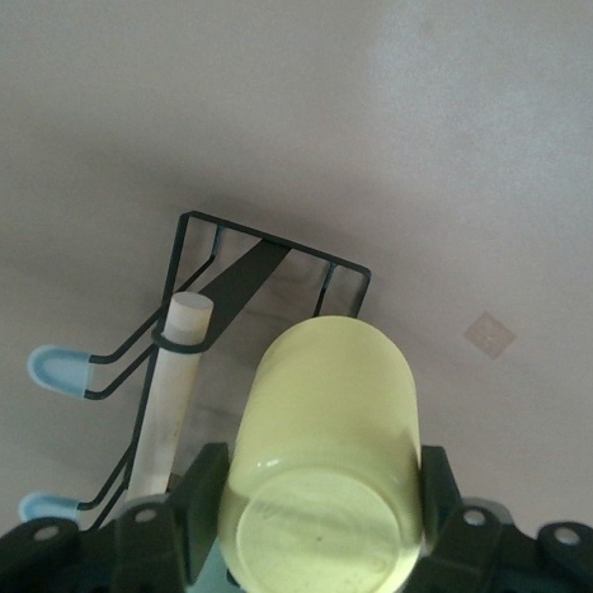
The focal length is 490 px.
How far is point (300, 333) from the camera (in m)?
0.191
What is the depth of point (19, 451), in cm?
38.8
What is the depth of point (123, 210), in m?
0.327
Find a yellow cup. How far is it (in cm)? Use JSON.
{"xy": [321, 511], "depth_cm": 12.6}
